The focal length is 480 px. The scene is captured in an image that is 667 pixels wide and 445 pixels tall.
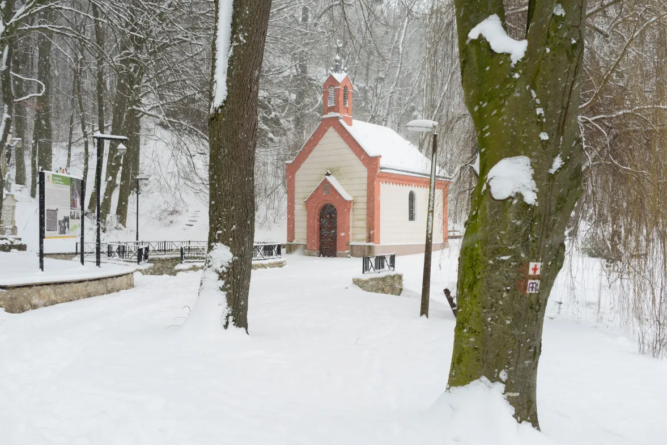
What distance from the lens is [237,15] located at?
6.38m

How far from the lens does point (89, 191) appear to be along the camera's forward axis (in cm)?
3158

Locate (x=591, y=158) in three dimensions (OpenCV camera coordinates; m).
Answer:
(4.44, -1.10, 8.19)

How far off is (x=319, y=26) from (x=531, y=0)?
25.6 m

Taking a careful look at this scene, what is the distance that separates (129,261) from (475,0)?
51.1 feet

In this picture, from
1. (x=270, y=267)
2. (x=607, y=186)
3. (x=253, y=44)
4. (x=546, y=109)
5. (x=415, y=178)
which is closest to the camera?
(x=546, y=109)

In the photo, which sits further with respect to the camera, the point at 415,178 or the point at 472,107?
the point at 415,178

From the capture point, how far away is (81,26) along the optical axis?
14.4m

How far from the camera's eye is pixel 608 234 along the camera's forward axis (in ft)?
27.6

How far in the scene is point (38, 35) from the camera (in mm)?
19783

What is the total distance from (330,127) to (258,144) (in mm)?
3872

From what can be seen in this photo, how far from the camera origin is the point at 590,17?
7827mm

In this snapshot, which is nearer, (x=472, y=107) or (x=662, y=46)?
(x=472, y=107)

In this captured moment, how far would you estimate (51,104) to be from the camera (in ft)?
110

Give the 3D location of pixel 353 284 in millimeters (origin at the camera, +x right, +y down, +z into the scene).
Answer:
(606, 1850, 14106)

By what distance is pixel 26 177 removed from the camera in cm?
3304

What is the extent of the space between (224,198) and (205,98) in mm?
7878

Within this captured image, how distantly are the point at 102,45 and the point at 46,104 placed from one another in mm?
12325

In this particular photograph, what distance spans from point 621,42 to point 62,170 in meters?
10.9

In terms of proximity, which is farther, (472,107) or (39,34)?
(39,34)

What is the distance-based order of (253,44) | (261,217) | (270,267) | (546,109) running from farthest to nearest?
1. (261,217)
2. (270,267)
3. (253,44)
4. (546,109)

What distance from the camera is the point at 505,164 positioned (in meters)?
3.69

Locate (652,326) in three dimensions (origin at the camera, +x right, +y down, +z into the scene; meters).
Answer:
(6.18, 2.02, 9.22)
